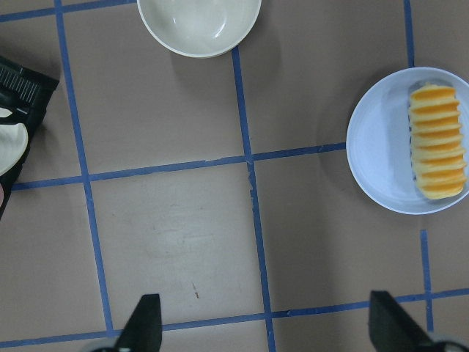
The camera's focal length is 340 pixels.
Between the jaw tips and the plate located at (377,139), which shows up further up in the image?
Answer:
The plate located at (377,139).
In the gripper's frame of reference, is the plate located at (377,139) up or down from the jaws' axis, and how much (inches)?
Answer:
2.9 inches up.
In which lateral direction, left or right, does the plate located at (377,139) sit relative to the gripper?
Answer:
Right.
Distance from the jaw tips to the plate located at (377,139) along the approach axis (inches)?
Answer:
13.2 inches.
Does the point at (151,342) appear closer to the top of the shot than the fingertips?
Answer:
No.
